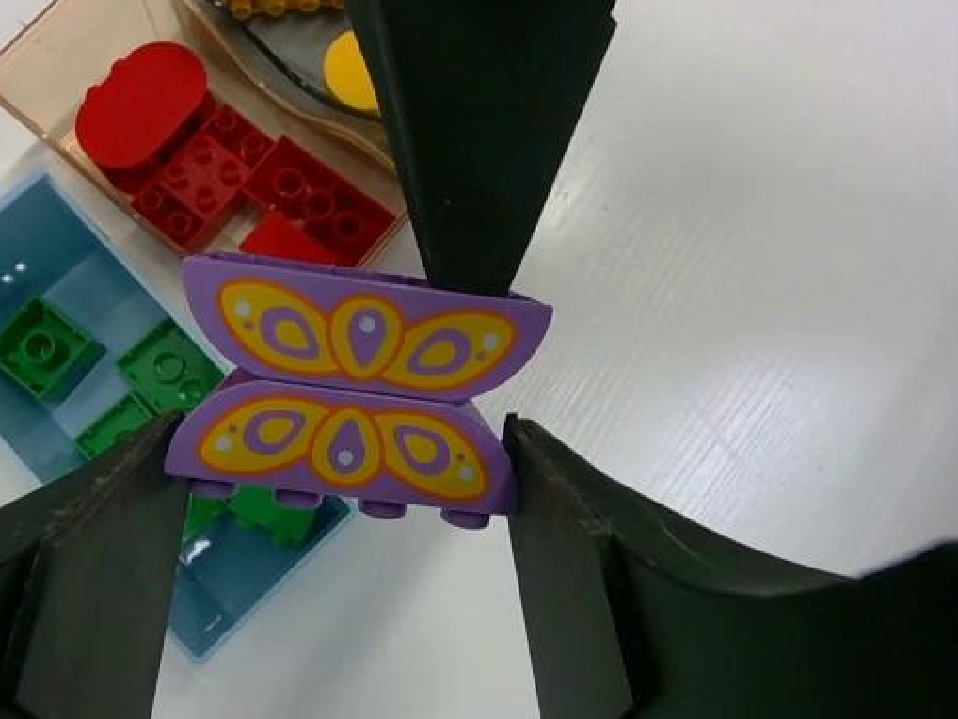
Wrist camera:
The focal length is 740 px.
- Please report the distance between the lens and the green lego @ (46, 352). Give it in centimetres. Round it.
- 31 cm
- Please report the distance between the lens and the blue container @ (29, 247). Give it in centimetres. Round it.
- 29 cm
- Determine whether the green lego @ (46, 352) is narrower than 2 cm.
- no
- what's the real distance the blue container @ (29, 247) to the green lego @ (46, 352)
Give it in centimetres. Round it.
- 5 cm
